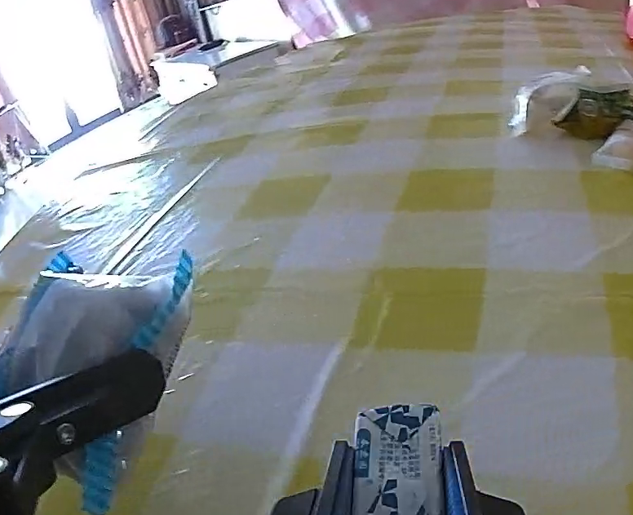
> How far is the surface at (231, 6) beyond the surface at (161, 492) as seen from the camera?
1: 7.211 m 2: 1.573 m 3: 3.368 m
3
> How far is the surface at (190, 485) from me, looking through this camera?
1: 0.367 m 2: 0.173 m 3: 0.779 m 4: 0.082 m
2
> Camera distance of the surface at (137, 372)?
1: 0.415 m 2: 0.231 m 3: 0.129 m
3
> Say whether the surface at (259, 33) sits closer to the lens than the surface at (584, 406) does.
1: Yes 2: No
2
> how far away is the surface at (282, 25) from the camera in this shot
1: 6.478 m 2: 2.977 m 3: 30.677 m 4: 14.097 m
2
